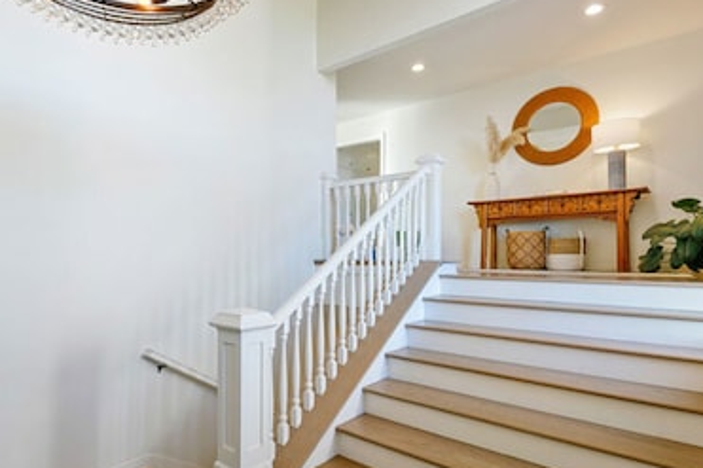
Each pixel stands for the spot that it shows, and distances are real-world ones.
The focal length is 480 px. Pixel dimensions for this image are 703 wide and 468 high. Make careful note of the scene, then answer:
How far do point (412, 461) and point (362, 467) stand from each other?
10.4 inches

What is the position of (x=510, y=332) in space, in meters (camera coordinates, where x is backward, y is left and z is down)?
(-2.68, -0.84, 0.53)

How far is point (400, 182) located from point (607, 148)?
243 centimetres

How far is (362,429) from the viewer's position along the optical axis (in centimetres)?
230

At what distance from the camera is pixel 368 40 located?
3775 mm

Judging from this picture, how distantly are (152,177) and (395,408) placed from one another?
1.97 m

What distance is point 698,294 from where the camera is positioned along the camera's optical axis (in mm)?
2492

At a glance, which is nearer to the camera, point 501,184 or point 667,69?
point 667,69

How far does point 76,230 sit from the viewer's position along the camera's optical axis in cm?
253

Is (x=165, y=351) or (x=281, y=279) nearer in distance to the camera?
(x=165, y=351)

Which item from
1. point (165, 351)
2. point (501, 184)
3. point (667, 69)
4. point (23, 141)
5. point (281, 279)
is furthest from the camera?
point (501, 184)

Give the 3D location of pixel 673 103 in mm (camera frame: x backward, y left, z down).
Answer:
(-4688, -2876, -1183)

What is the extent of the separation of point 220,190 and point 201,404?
1.45 meters

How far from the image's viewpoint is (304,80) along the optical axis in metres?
3.97

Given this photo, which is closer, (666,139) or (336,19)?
(336,19)

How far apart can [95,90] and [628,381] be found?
10.2 ft

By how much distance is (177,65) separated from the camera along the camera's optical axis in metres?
3.03

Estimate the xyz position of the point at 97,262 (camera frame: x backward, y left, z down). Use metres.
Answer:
(-2.62, 1.48, 0.16)

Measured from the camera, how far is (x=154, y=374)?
286 centimetres

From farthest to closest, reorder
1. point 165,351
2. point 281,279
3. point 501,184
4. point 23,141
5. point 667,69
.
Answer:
point 501,184 → point 667,69 → point 281,279 → point 165,351 → point 23,141

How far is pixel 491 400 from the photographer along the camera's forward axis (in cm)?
233

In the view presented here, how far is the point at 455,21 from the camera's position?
3.35 m

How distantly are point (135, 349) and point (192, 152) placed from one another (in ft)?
4.33
